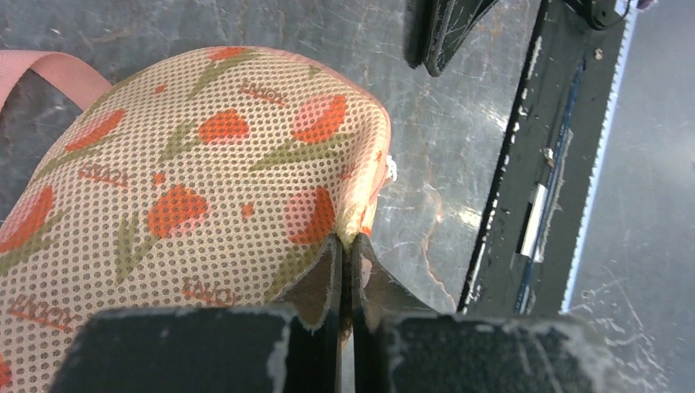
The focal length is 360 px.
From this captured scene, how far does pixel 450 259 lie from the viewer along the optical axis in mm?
290

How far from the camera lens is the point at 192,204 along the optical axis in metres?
0.14

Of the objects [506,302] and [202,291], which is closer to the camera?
[202,291]

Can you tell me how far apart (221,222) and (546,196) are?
0.30 m

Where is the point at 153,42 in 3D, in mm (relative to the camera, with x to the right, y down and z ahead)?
(-115, -90, 203)

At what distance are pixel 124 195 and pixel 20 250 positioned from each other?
38 mm

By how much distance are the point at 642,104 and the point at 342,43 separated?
370 millimetres

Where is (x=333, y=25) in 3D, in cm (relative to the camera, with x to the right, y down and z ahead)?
(-1.4, -12.1, 24.9)

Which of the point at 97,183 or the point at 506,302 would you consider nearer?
the point at 97,183

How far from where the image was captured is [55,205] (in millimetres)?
134

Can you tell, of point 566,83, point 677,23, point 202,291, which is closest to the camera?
point 202,291

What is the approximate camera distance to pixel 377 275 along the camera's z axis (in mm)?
98

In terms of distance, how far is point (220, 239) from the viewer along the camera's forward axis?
0.460 ft

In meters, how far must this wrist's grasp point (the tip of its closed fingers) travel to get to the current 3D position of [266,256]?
0.03

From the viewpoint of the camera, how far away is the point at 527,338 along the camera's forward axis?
3.2cm

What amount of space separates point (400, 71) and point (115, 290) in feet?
0.75

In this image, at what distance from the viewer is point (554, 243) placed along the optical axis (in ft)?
1.11

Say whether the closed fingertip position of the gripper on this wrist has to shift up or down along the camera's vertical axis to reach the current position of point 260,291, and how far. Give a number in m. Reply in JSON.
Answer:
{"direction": "down", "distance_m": 0.018}

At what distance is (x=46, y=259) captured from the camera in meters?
0.13

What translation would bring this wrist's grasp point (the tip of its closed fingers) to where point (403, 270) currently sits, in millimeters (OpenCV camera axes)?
(41, 37, 123)

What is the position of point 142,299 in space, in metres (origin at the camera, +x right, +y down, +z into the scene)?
(-0.077, 0.037, 0.129)

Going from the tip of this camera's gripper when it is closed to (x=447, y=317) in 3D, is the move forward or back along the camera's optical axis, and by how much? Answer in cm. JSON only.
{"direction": "back", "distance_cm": 11.6}

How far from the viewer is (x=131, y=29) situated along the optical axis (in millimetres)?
199

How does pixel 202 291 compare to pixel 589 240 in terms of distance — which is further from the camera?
pixel 589 240

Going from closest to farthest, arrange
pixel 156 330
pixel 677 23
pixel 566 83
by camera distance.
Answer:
1. pixel 156 330
2. pixel 566 83
3. pixel 677 23

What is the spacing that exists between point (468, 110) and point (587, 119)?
15.4 centimetres

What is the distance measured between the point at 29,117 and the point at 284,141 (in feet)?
0.45
